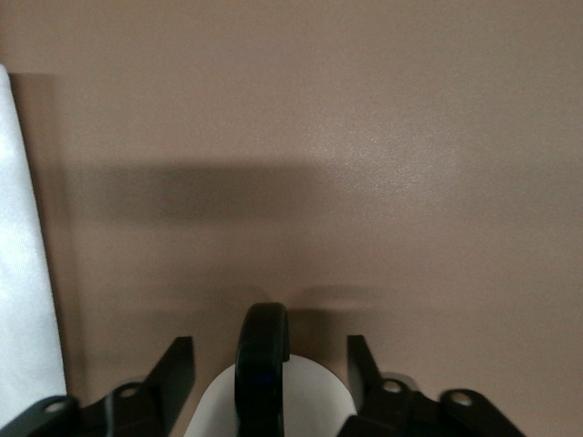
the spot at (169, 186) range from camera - 7.0 inches.
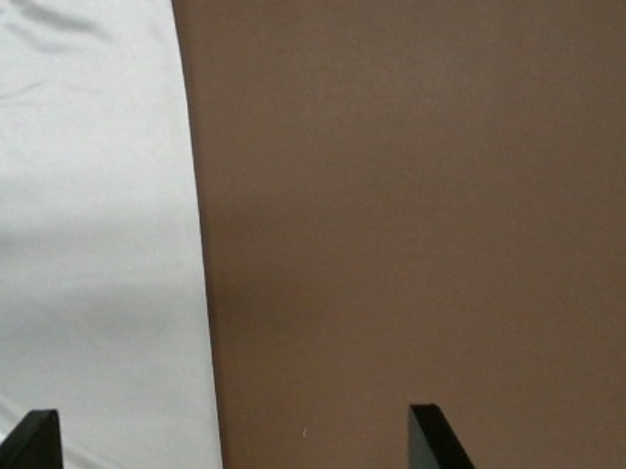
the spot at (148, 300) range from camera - 24.7 inches.
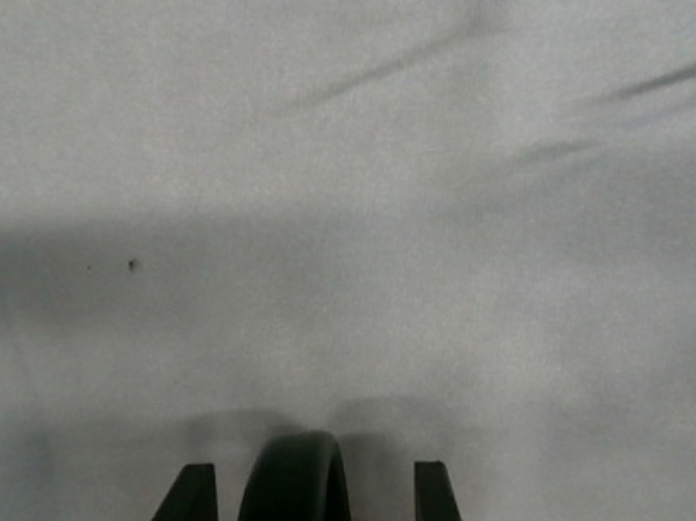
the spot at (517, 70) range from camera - 6.7 inches.
